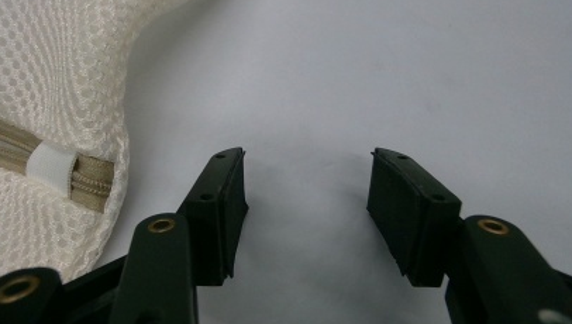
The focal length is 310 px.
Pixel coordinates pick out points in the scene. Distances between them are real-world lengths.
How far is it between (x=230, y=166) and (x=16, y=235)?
0.261ft

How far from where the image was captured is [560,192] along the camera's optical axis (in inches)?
4.62

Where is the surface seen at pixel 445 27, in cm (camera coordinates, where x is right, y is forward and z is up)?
(8.5, 16.3, 7.2)

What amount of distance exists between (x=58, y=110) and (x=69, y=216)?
3.8 centimetres

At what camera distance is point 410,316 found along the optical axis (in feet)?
0.310

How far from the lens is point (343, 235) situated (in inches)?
4.18

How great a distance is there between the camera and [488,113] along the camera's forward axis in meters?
0.135

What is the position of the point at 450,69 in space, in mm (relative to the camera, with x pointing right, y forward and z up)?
(79, 148, 44)

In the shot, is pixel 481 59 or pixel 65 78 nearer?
pixel 65 78

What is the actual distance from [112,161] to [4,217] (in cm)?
4.4

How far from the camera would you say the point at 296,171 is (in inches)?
4.66

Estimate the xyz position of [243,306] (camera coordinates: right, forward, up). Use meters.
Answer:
(-0.013, 0.094, -0.045)

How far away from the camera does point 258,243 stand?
0.342ft

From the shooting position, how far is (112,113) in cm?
10.0

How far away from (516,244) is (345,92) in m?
0.092

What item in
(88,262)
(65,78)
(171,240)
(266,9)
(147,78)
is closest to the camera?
(171,240)

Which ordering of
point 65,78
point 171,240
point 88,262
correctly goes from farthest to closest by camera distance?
point 65,78 > point 88,262 > point 171,240

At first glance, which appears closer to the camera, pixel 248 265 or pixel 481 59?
pixel 248 265

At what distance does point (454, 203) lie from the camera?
2.61 inches

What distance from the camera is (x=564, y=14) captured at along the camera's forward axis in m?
0.171

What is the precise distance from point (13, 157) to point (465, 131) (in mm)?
177

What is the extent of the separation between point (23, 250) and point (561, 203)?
18.4 cm

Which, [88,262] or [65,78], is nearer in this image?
[88,262]
